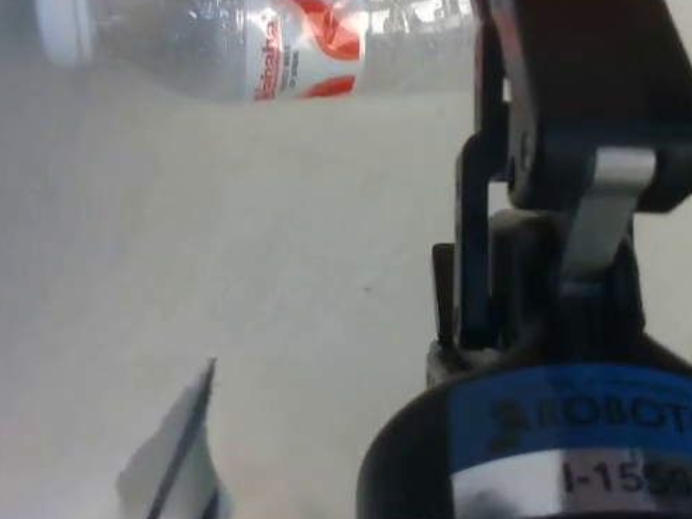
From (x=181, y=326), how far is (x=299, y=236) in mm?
87

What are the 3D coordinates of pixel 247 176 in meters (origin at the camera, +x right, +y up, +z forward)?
(-0.051, 0.043, 0.448)

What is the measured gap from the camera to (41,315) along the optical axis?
463 millimetres

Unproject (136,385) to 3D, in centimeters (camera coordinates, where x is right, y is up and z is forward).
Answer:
(-12.4, -7.5, 51.7)

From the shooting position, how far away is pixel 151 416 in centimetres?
53.8

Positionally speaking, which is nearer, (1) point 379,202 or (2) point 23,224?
(2) point 23,224

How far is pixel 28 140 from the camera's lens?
0.398m

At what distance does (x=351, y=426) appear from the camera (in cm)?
60.9

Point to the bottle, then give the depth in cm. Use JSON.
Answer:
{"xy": [281, 26], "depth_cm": 32.9}

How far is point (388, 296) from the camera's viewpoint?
53.8cm

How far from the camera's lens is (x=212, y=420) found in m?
0.547

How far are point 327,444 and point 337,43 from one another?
1.149 feet

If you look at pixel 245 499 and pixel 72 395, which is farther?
pixel 245 499

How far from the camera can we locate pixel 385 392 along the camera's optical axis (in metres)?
0.598

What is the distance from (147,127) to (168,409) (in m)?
0.201

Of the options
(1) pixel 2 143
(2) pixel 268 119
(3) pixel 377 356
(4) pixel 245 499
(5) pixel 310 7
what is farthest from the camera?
(4) pixel 245 499

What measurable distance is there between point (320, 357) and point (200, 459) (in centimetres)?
10.8

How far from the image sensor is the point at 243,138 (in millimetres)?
432
